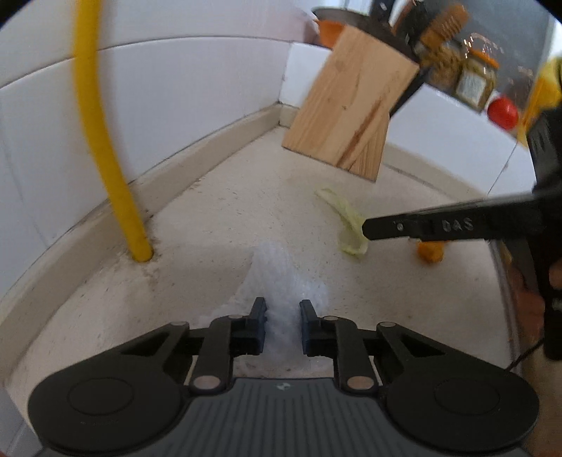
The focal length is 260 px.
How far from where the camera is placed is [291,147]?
38.6 cm

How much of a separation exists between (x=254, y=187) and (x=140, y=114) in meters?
0.158

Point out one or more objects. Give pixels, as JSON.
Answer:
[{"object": "crumpled clear plastic wrapper", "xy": [281, 278]}]

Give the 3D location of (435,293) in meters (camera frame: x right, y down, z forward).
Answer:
(0.161, 0.052, 0.239)

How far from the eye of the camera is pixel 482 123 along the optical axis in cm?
31.7

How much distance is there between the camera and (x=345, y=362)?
2.68 inches

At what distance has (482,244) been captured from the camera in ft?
1.081

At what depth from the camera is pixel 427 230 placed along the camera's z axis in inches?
5.57

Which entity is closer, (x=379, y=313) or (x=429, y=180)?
(x=379, y=313)

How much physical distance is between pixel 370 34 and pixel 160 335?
0.373 m

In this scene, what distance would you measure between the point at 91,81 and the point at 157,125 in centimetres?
10.2

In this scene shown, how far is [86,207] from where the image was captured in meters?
0.168

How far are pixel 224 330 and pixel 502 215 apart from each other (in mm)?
142

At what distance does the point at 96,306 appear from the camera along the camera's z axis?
164 mm

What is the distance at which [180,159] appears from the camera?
0.830ft

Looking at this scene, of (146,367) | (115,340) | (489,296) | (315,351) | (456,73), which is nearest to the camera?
(146,367)

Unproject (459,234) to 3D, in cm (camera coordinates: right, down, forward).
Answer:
(10.2, -0.5, 12.6)
